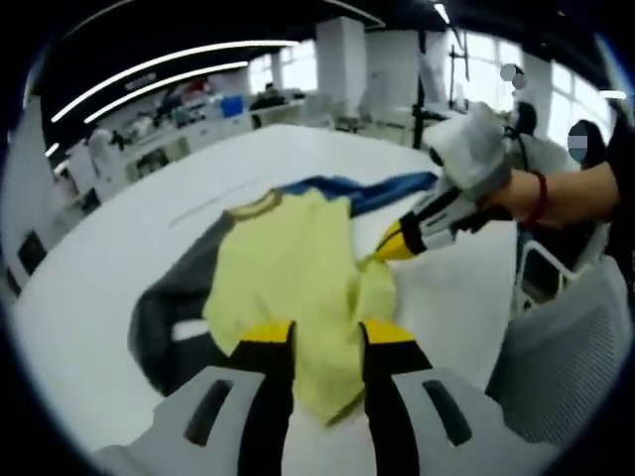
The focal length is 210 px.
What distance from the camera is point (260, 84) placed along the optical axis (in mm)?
4665

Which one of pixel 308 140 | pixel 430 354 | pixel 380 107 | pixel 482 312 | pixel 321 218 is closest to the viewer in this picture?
pixel 430 354

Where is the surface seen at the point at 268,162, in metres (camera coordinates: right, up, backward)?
(-0.170, 0.213, -0.593)

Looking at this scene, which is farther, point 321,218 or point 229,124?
point 229,124

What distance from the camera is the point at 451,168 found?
15.3cm

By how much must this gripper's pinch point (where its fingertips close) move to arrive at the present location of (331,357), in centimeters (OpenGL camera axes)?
(0.9, -6.9, -5.3)

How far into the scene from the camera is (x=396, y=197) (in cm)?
39.8

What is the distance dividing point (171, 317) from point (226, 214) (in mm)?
215

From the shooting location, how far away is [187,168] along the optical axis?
2.158ft

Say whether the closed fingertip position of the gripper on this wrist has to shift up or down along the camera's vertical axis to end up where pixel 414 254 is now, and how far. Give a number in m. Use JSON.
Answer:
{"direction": "up", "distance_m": 0.028}

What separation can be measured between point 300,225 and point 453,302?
0.819 ft

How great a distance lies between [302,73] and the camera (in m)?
4.11

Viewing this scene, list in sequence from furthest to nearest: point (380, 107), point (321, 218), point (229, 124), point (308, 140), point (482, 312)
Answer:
1. point (380, 107)
2. point (229, 124)
3. point (308, 140)
4. point (321, 218)
5. point (482, 312)

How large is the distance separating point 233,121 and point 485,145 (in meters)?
2.47

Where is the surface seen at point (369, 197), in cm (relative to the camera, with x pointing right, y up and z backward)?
(8.5, 6.7, -39.2)

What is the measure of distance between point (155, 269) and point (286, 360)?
33.7cm

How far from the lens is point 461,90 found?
1179mm

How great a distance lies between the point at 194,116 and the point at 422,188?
589.1cm

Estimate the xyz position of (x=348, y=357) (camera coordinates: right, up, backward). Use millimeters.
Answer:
(23, -119, -176)

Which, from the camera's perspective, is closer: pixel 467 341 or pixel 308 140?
pixel 467 341

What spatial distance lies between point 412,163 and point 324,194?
326 mm

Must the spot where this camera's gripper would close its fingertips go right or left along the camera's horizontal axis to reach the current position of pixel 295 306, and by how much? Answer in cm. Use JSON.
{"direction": "left", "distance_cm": 3.1}

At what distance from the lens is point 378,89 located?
12.718 ft

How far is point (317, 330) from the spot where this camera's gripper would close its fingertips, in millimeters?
91

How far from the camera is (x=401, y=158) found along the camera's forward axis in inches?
23.10

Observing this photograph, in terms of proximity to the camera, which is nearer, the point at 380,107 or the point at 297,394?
the point at 297,394

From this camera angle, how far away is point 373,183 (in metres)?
0.42
